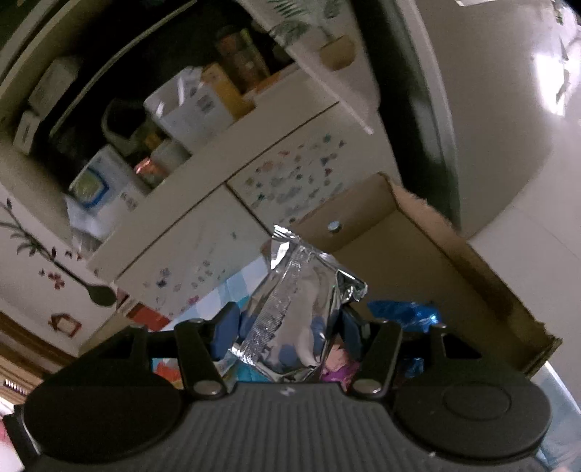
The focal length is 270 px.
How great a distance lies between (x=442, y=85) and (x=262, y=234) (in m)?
0.37

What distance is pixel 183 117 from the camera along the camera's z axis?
11.50 inches

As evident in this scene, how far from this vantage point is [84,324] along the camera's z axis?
95.9 cm

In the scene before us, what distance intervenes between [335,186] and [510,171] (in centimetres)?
43.7

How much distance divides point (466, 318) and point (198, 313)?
16.31 inches

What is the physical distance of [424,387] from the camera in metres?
0.05

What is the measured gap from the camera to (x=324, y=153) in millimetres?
397

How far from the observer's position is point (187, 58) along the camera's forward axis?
0.32m

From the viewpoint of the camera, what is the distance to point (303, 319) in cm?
12.6

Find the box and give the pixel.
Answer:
(418, 247)

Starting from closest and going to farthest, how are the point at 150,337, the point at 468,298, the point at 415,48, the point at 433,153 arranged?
the point at 150,337 → the point at 468,298 → the point at 415,48 → the point at 433,153

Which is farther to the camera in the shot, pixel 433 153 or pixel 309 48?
pixel 433 153

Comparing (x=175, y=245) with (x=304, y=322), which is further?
(x=175, y=245)

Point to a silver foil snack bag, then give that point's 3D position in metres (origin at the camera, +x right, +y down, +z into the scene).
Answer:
[294,305], at (0.003, 0.029, 0.129)

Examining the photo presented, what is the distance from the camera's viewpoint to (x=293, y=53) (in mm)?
274

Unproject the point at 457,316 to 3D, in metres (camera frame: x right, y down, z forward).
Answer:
(0.177, 0.074, 0.235)

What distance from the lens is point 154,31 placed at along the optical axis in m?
0.27

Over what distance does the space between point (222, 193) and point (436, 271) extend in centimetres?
30.3

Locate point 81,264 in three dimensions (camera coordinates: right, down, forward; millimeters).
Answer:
(-792, 73, 818)
